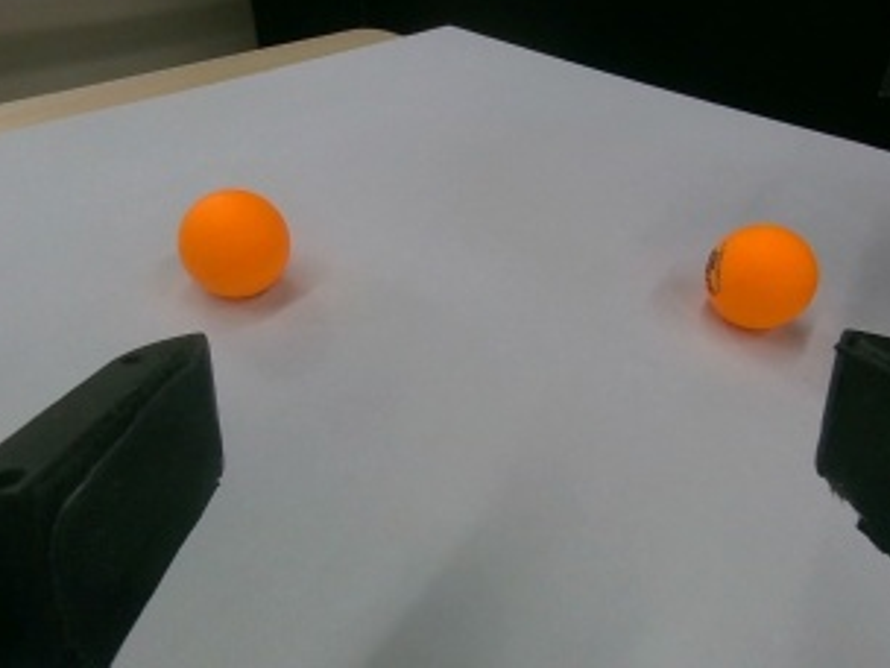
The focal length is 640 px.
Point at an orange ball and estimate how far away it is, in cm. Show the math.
Location: (232, 232)
Edge pixels: (234, 188), (234, 297)
Size in the image = 297 - 188 = 109 px
Real size ~ 3.9 cm
Depth = focal length * real size / size in the image = 640 * 3.9 / 109 = 22.9 cm
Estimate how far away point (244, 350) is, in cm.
21.7
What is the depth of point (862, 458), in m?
0.07
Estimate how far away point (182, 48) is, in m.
1.50
